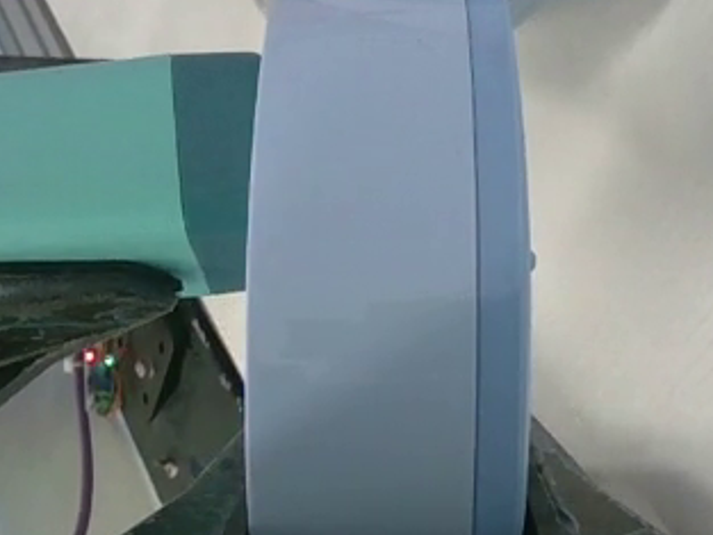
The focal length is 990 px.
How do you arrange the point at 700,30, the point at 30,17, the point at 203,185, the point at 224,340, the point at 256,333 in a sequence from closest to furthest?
the point at 256,333 → the point at 203,185 → the point at 700,30 → the point at 224,340 → the point at 30,17

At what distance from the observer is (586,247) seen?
26.7 cm

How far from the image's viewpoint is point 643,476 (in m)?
0.257

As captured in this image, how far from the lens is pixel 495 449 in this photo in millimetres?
95

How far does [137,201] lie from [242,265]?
0.061 ft

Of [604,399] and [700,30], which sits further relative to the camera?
[604,399]

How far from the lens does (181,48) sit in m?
0.469

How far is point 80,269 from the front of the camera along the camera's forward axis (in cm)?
14.2

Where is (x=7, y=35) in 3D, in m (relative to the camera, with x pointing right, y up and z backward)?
(-0.235, 0.156, -0.686)

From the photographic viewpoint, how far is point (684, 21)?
235 millimetres

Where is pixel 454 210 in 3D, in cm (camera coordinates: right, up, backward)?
(1.0, 0.5, -9.7)

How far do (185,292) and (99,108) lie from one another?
0.032 m

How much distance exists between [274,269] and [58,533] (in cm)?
67.4

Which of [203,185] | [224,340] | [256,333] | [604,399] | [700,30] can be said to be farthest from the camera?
[224,340]

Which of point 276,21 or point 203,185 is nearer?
point 276,21

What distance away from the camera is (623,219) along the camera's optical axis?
25.6cm

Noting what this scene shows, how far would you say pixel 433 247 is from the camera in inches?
3.77

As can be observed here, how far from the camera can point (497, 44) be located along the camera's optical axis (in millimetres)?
106

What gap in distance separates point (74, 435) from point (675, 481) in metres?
0.488

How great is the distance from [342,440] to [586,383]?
187 mm

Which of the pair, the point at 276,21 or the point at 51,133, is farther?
the point at 51,133

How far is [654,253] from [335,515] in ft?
0.564

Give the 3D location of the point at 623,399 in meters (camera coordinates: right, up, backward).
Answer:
(0.072, -0.036, -0.261)
